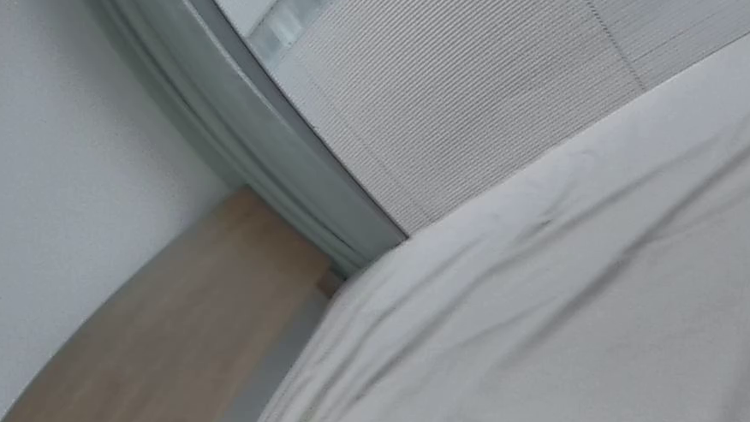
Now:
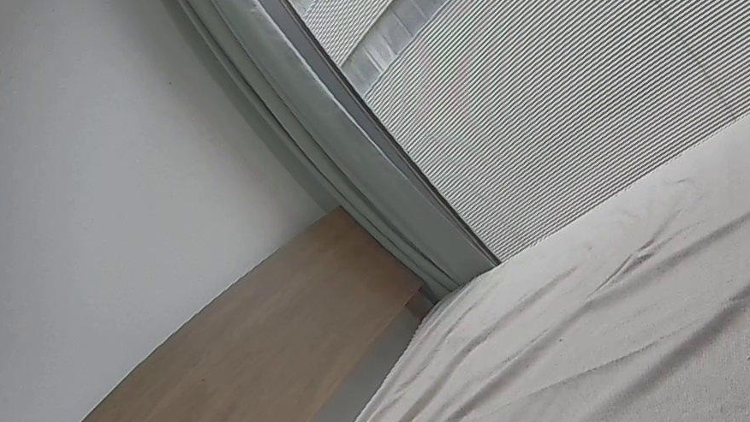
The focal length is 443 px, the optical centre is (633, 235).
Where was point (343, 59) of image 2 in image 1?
[248, 30]
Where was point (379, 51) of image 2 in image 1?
[285, 22]
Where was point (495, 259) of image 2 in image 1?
[404, 234]
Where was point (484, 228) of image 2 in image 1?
[392, 204]
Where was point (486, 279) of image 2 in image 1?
[397, 253]
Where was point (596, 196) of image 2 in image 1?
[504, 169]
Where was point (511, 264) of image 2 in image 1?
[421, 238]
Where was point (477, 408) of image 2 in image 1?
[389, 373]
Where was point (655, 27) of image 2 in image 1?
[563, 3]
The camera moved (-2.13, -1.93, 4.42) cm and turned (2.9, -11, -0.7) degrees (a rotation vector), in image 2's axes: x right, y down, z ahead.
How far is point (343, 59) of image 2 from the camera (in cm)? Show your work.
Match in image 1: (248, 30)
Lens distortion: too large to triangulate
Estimated depth ≈ 122.0 cm
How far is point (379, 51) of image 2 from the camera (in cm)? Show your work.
Match in image 1: (285, 22)
Lens distortion: too large to triangulate
Estimated depth ≈ 119.3 cm
